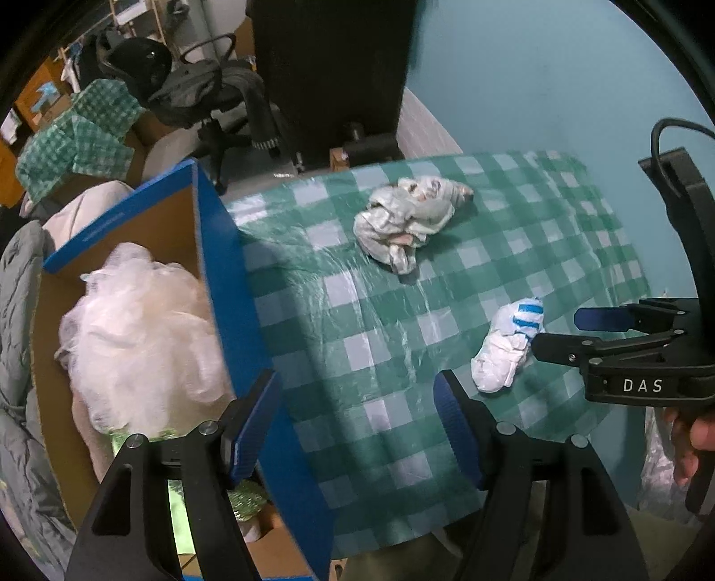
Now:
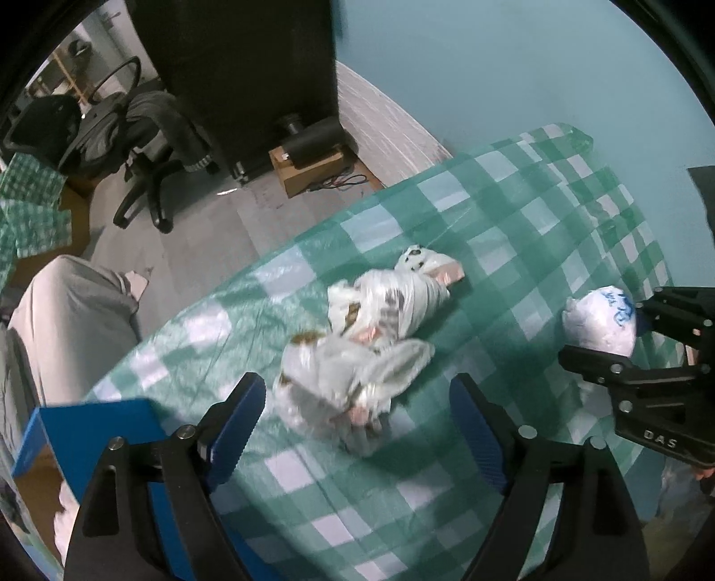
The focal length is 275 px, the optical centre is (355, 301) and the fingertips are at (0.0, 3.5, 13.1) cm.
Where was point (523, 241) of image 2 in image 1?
[515, 201]
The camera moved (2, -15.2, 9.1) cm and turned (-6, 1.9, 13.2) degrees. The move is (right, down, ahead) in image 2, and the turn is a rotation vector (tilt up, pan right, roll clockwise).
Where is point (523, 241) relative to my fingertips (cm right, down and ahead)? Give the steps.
In image 1: (515, 201)
Lens distortion: too large to triangulate
Depth ≈ 19.3 cm
Right of the camera ≈ 13.9 cm
Down from the camera ≈ -4.9 cm
Offset = (right, down, depth) - fingertips = (13.9, -4.9, 19.3) - (0.0, 3.5, 13.1) = (13.9, -8.4, 6.2) cm
Between the fingers? no
